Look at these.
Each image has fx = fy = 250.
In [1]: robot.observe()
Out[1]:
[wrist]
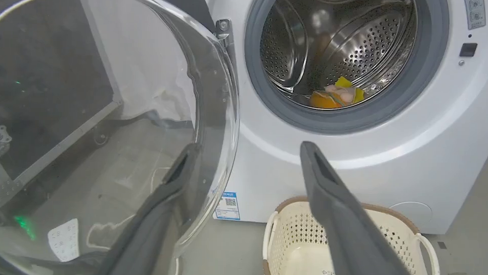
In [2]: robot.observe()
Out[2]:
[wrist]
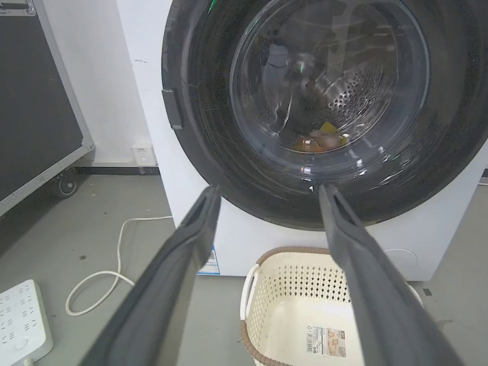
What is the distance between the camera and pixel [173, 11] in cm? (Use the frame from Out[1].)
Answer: Approximately 21.8cm
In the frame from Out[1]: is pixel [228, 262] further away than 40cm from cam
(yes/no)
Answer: Yes
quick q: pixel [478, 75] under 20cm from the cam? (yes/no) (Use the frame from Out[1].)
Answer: No
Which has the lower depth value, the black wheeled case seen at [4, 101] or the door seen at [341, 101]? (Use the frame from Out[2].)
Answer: The door
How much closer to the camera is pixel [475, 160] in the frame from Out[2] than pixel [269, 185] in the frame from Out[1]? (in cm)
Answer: 22.0cm
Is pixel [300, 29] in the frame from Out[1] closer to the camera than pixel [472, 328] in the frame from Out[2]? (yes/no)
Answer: No
